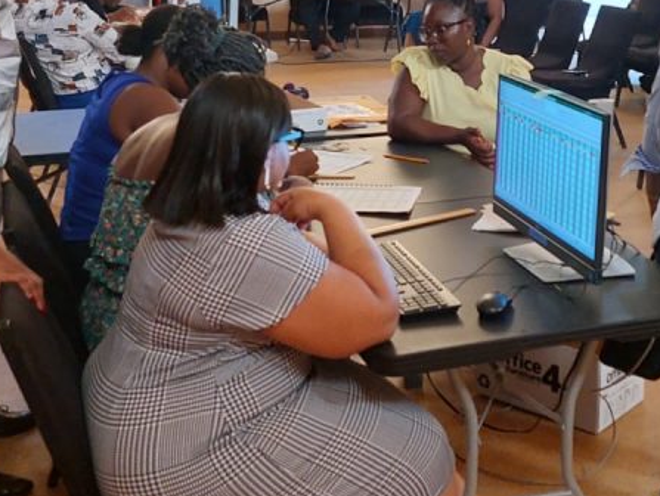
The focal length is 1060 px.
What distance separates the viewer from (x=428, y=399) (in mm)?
3040

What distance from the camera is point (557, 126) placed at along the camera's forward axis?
1.99 metres

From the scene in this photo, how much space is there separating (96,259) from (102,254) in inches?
1.3

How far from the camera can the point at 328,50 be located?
8698 millimetres

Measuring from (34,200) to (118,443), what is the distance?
2.76ft

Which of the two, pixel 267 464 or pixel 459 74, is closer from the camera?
pixel 267 464

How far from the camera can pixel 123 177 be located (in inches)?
83.2

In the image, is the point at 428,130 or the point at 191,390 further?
the point at 428,130

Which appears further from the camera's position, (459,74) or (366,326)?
(459,74)

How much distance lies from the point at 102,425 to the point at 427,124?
1.58m

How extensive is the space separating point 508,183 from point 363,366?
54 cm

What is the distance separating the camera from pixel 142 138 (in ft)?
6.81

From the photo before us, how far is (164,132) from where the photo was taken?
6.65 ft

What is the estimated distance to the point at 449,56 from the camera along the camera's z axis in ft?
10.2

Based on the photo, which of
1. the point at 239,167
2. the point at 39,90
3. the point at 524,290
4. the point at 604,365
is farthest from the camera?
the point at 39,90

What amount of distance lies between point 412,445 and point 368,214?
0.69 metres

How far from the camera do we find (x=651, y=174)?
2.28 m

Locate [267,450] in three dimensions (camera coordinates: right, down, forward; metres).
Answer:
(-0.10, 0.32, 1.78)

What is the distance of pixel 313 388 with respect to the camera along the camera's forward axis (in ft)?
6.14

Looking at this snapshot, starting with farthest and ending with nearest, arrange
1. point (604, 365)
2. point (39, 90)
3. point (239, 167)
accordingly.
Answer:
point (39, 90) > point (604, 365) > point (239, 167)

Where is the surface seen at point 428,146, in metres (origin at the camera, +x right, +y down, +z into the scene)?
(0.29, -0.30, 3.08)

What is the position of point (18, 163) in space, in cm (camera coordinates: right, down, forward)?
(-75, -21, 259)

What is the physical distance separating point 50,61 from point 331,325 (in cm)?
307
